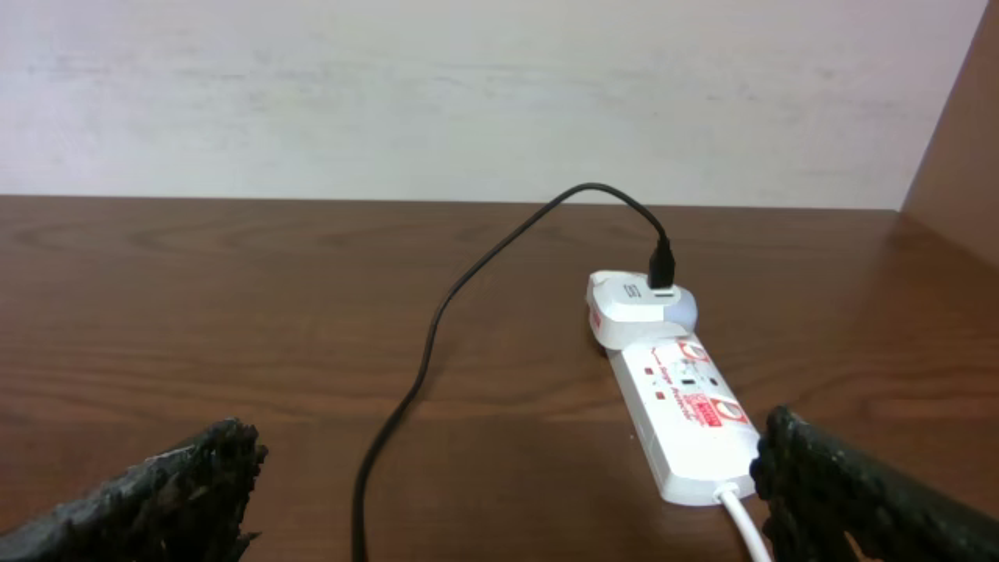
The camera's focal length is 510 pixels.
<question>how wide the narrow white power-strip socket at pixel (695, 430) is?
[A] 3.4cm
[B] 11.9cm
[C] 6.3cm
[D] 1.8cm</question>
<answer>C</answer>
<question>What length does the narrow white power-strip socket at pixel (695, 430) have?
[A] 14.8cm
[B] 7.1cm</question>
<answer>A</answer>
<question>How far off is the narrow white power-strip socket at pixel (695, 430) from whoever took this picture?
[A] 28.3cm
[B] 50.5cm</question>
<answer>A</answer>
